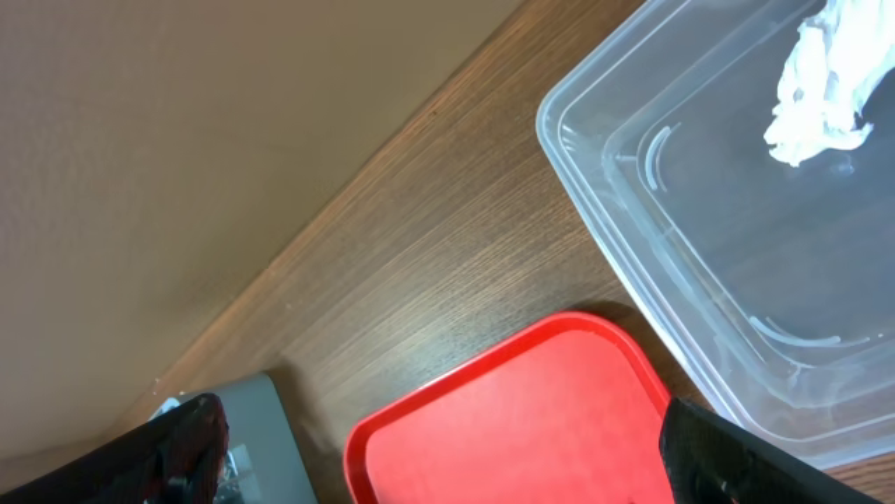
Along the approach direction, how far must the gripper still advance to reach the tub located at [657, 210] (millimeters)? 194mm
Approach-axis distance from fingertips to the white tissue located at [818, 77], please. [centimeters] 15.6cm
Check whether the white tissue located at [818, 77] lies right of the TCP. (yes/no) Yes
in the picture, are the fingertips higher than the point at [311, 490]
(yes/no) Yes
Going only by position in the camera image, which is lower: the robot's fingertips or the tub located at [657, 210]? The robot's fingertips
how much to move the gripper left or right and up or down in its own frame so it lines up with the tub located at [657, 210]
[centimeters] 13.2cm to the right, then 2.3cm down
